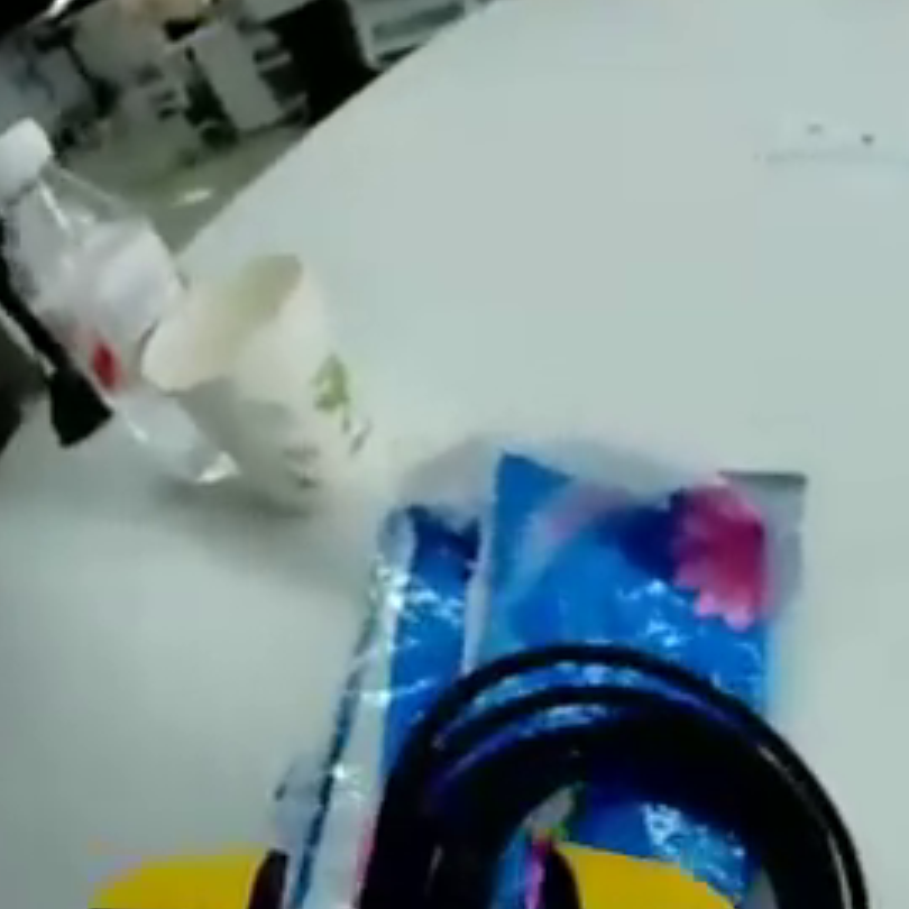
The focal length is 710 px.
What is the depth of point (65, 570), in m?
0.334
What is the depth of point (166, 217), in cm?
311.3
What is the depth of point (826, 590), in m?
0.172
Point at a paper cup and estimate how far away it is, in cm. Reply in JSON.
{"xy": [240, 351], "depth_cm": 21.8}
